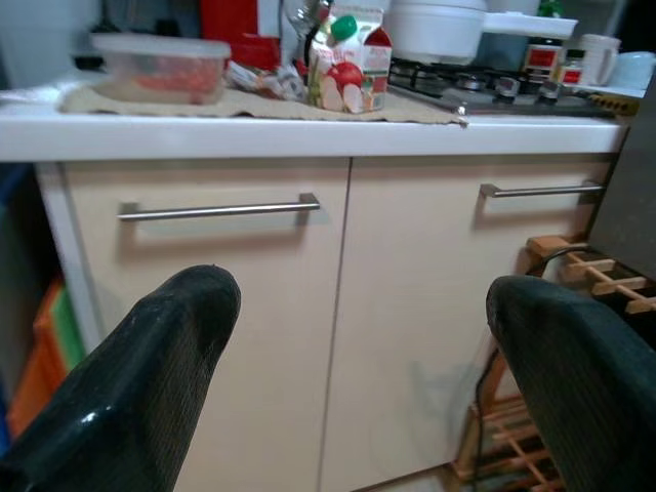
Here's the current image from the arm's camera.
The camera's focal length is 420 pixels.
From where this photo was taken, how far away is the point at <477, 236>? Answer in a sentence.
Seen from the camera, the point at <477, 236> lies at a depth of 0.570 m.
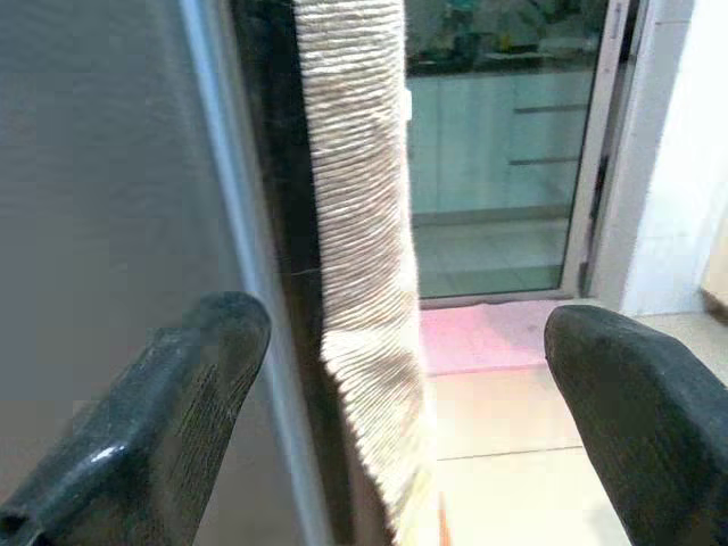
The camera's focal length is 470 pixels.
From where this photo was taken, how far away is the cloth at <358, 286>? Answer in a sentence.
Seen from the camera, the cloth at <358, 286> lies at a depth of 0.122 m.
